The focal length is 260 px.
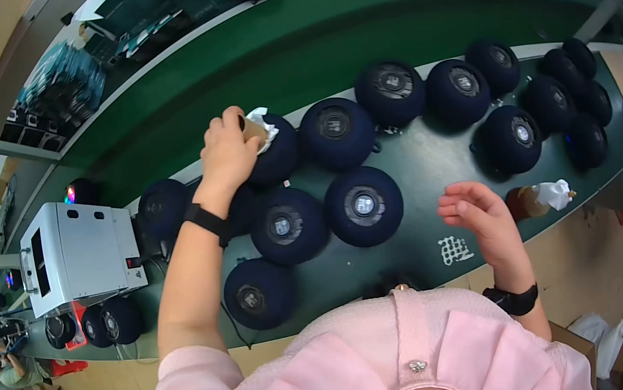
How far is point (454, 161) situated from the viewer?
0.476m

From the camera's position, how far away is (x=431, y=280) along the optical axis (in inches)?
17.79

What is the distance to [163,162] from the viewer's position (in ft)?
2.107

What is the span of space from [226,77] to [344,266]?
52.6 cm

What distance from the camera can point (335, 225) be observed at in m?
0.423

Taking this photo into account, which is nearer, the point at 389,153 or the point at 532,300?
the point at 532,300

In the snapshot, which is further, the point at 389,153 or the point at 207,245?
the point at 389,153

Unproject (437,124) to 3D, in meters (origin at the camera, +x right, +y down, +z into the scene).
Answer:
(0.261, -0.149, 0.486)

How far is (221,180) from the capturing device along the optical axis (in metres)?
0.311

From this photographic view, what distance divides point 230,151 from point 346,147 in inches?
7.53

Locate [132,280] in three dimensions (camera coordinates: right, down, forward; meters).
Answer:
(-0.428, 0.197, 0.500)

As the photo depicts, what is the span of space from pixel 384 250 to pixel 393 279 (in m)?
0.093

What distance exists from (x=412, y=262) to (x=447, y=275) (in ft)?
0.273

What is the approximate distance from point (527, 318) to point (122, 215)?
33.22 inches

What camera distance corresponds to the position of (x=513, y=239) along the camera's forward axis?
239mm

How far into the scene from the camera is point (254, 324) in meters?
0.421

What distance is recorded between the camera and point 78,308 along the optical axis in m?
0.530

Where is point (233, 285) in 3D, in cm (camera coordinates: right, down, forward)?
(-13.7, 15.9, 43.2)

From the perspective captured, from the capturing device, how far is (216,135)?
0.347m

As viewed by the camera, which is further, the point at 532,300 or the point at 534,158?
the point at 534,158

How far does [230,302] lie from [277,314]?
8.7cm
